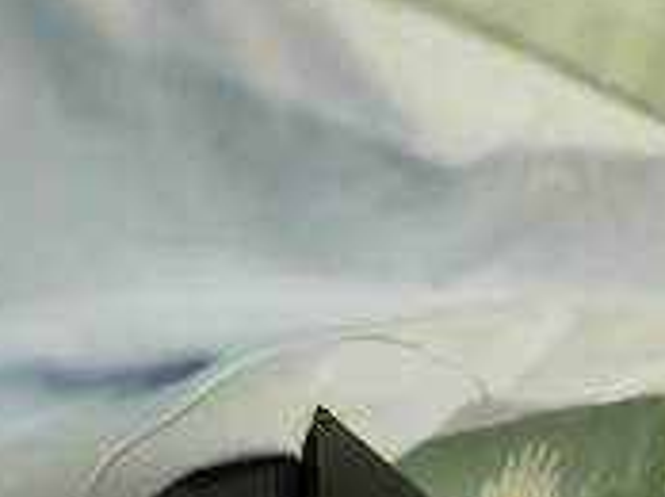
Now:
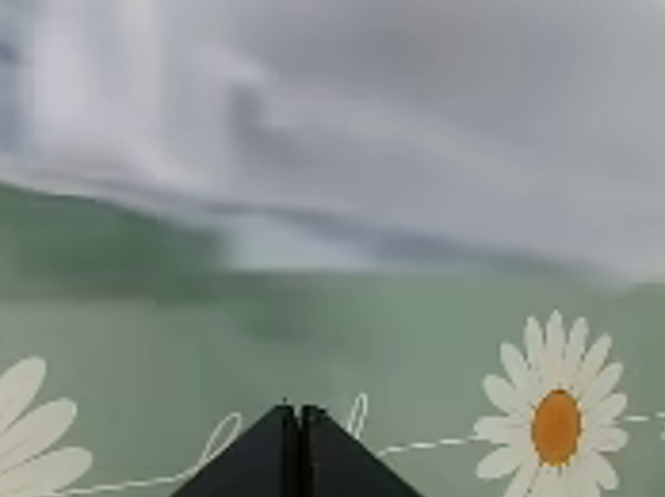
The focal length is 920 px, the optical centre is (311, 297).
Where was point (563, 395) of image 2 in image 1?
out of view
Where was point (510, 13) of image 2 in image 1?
[575, 202]
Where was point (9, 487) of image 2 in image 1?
out of view
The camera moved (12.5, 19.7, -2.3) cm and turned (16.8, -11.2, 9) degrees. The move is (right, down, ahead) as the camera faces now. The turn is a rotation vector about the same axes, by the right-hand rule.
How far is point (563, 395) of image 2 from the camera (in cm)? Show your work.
Match in image 1: out of view, so can't triangulate
Depth by eye ≈ 48.4 cm
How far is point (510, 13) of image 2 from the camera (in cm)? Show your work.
Match in image 1: (575, 202)
Lens distortion: small
Corrected for the turn = (575, 202) rotated by (-16.8, 11.2, -9) degrees = (789, 418)
Parallax in y = 418 - 13 = 405 px
Pixels from centre = 418 - 297 = 121 px
Depth = (focal length × move down - pixels from centre × move ahead) / parallax = (920 × 19.7 - 121 × (-2.3)) / 405 = (18124 - (-278.3)) / 405 = 18402.3 / 405 = 45.4 cm
